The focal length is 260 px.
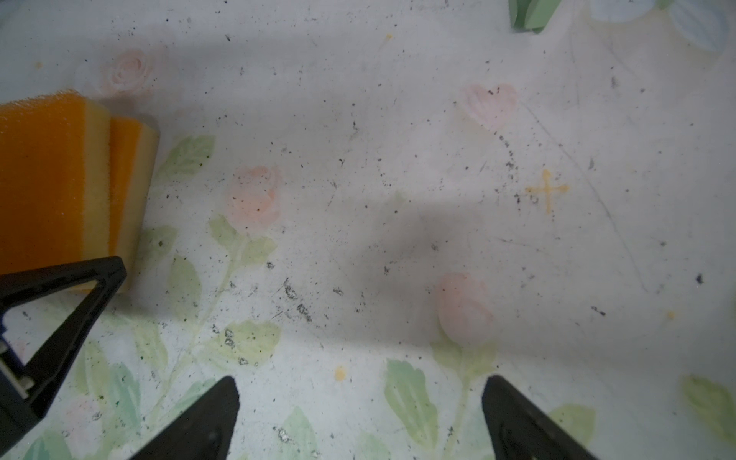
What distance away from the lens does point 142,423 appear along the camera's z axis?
17.8 cm

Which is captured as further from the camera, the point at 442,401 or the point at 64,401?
the point at 64,401

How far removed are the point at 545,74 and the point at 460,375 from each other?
0.641 feet

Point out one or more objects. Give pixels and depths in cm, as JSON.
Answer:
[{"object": "shelf leg", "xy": [529, 15], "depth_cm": 16.0}]

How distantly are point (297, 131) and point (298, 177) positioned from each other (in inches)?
1.31

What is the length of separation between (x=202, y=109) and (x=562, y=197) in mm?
264

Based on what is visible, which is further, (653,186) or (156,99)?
(156,99)

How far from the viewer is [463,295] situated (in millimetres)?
165

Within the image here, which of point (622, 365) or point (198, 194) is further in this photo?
point (198, 194)

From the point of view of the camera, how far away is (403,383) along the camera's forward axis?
6.43 inches

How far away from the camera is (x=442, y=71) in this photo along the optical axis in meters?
0.183

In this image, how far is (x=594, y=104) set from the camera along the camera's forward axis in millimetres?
170

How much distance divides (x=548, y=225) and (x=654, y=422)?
0.388ft

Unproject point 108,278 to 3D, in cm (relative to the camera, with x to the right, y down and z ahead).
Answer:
(-14.9, 1.9, 15.2)

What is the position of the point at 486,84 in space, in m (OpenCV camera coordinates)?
(0.087, -0.103, 0.179)

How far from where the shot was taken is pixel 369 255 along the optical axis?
174mm

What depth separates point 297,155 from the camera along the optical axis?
0.615ft

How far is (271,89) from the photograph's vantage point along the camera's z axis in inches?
7.69
